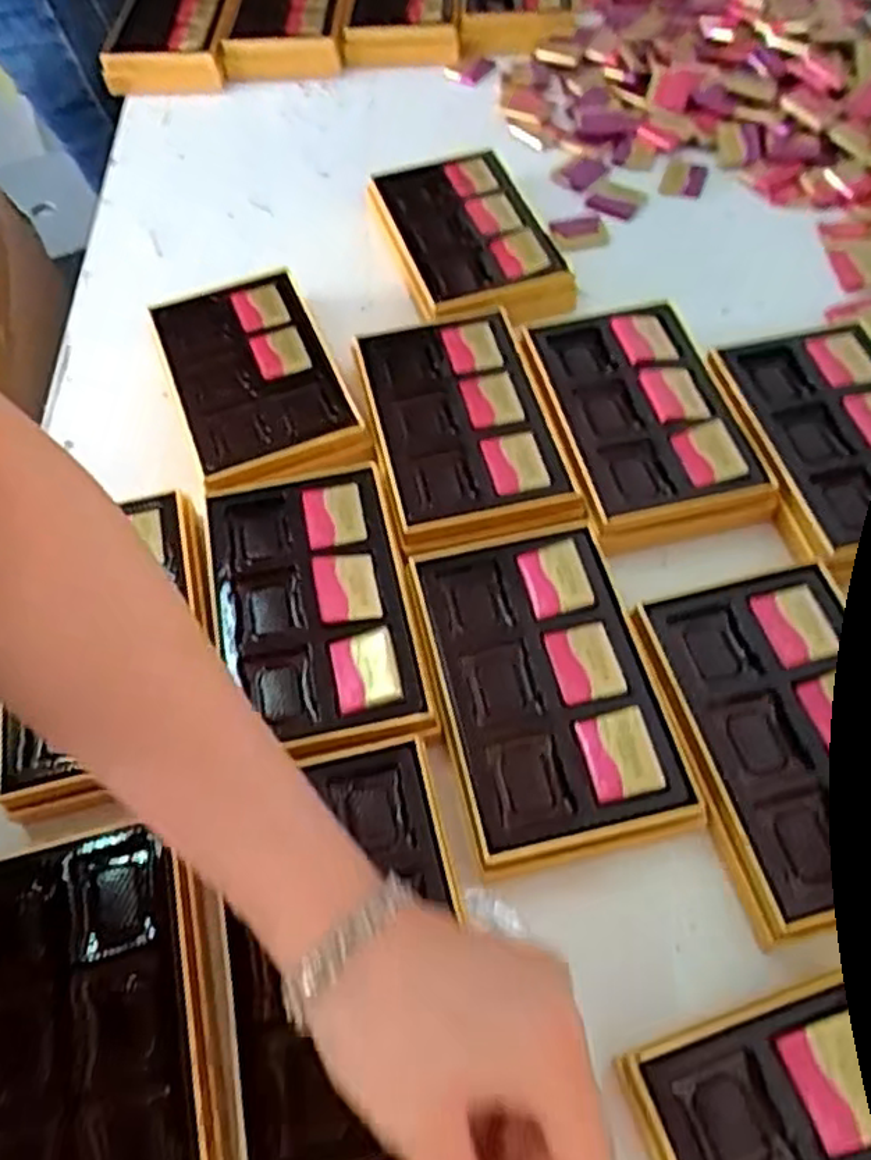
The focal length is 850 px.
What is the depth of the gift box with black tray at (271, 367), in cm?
54.6
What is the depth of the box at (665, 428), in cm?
51.3
